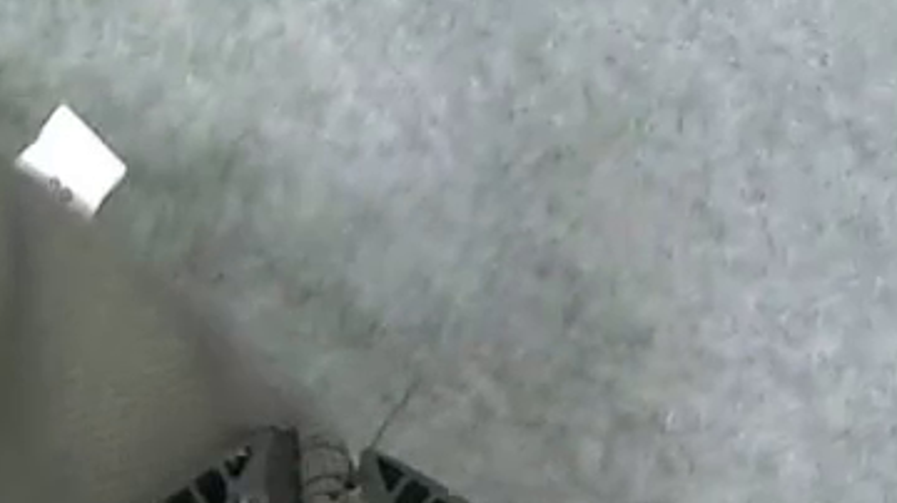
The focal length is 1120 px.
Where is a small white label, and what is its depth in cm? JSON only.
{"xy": [73, 158], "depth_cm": 23.1}
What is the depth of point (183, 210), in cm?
23.8
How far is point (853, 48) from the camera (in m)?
0.324
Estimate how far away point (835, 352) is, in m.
0.300
